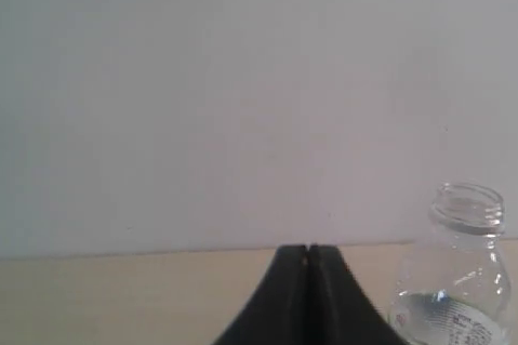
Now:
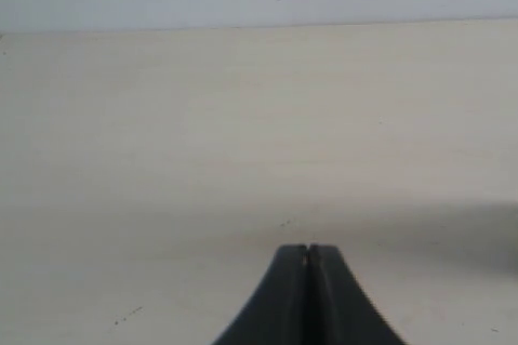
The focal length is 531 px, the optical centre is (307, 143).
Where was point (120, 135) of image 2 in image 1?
out of view
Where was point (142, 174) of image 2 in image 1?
out of view
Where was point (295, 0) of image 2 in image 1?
[143, 226]
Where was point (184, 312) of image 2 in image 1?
out of view
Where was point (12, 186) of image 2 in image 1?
out of view
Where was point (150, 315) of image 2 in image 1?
out of view
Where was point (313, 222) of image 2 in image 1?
out of view
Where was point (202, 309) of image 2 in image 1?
out of view
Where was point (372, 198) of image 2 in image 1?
out of view
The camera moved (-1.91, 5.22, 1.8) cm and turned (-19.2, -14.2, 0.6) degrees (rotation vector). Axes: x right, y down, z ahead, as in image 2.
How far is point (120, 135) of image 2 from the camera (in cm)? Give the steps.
Match in image 1: out of view, so can't triangulate
Depth by eye ≈ 48.4 cm
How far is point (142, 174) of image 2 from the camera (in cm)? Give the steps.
Match in image 1: out of view, so can't triangulate
Depth by eye ≈ 43.6 cm
